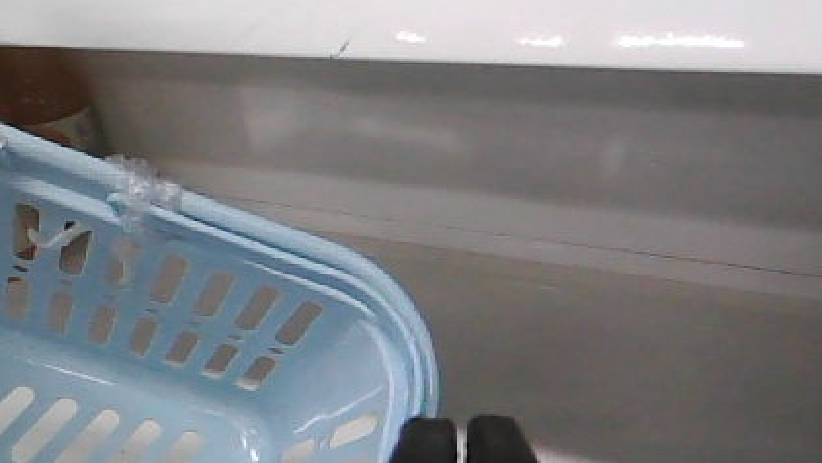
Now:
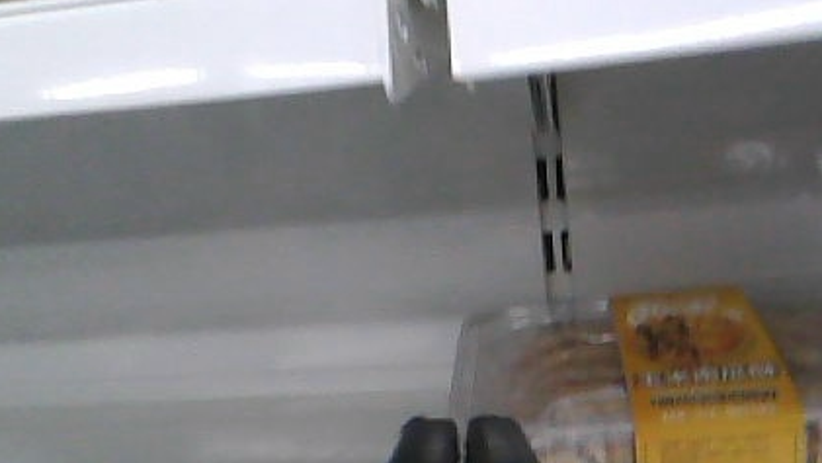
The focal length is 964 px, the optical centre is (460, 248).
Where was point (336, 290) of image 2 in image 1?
[711, 180]
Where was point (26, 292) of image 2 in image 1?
[404, 139]
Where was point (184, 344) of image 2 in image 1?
[545, 211]
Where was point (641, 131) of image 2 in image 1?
out of view
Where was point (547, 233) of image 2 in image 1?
out of view
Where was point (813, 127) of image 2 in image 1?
out of view
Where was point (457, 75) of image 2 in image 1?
out of view
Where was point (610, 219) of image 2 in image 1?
out of view
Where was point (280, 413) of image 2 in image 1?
[634, 296]
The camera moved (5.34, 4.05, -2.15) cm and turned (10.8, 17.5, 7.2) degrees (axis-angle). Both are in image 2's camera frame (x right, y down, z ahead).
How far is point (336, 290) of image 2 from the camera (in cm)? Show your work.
In image 1: (711, 180)
Lens distortion: small
Corrected for the turn = (711, 180) rotated by (-10.8, -17.5, -7.2) degrees = (412, 351)
Shift in x = 412 - 336 = 76 px
Pixels from centre = 412 - 460 = -48 px
Depth = (focal length * move right - pixels from centre * move ahead) / shift = (964 * 5.34 - (-48) * (-2.15)) / 76 = (5147.76 - 103.2) / 76 = 5044.56 / 76 = 66.4 cm
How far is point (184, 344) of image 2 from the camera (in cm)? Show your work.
In image 1: (545, 211)
Lens distortion: small
Corrected for the turn = (545, 211) rotated by (-10.8, -17.5, -7.2) degrees = (252, 404)
Shift in x = 252 - 184 = 68 px
Pixels from centre = 252 - 460 = -208 px
Depth = (focal length * move right - pixels from centre * move ahead) / shift = (964 * 5.34 - (-208) * (-2.15)) / 68 = (5147.76 - 447.2) / 68 = 4700.56 / 68 = 69.1 cm
